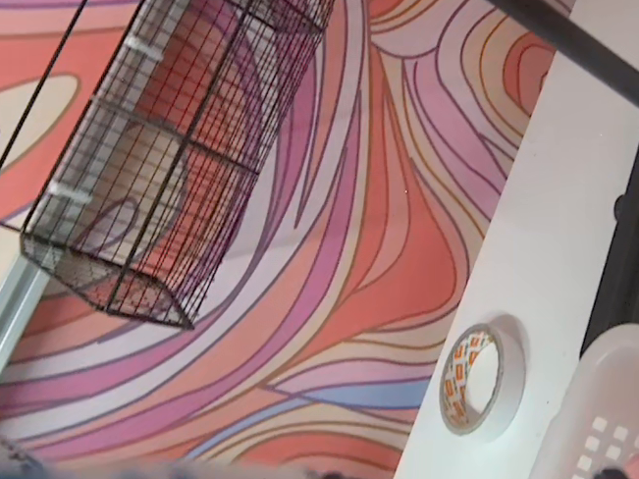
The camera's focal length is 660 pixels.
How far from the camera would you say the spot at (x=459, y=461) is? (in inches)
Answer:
23.6 in
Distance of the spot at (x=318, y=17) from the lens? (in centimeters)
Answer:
65.3 cm
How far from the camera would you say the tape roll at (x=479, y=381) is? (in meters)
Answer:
0.605 m
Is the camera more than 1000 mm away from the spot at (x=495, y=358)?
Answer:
no
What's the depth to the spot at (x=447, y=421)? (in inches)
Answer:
23.5 in
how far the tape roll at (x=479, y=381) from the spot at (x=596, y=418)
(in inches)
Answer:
10.1 in
